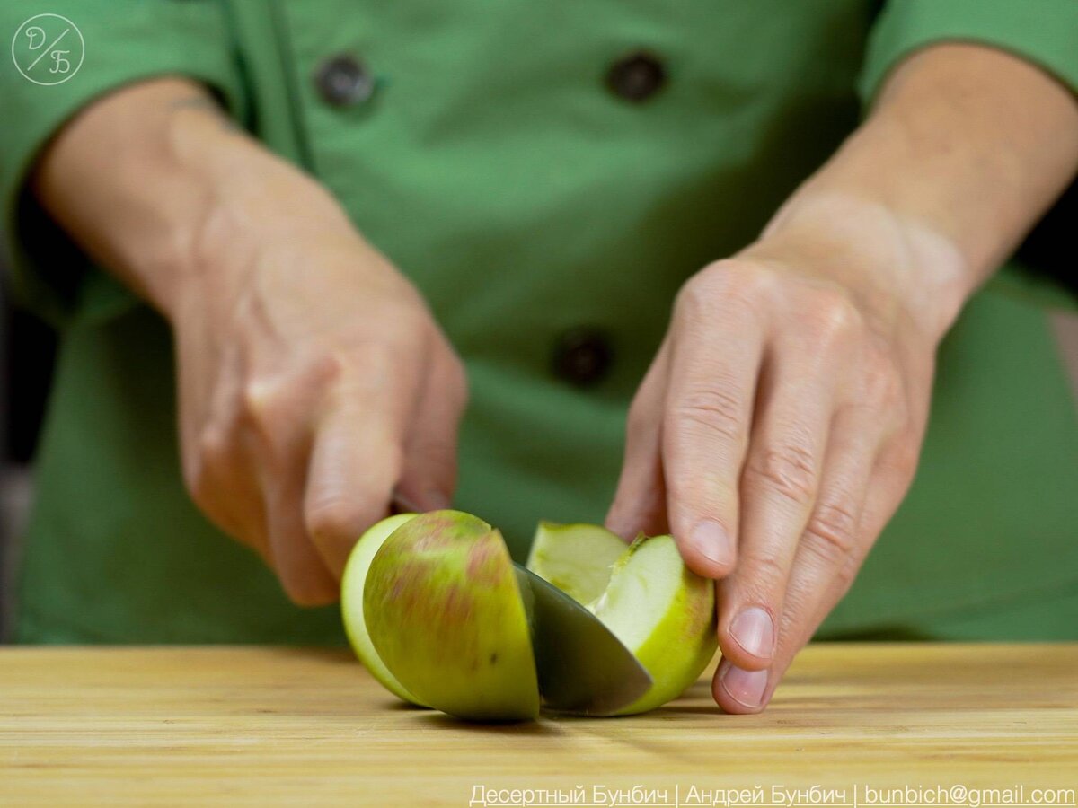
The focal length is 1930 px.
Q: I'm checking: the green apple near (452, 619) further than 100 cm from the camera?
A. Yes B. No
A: B
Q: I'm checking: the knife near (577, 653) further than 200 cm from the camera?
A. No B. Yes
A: A
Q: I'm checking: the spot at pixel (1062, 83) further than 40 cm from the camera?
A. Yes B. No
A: A
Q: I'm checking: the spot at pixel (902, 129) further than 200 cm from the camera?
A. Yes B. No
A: B
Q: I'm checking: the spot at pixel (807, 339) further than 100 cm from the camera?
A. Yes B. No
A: B
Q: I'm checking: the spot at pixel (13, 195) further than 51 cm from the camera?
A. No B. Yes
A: B
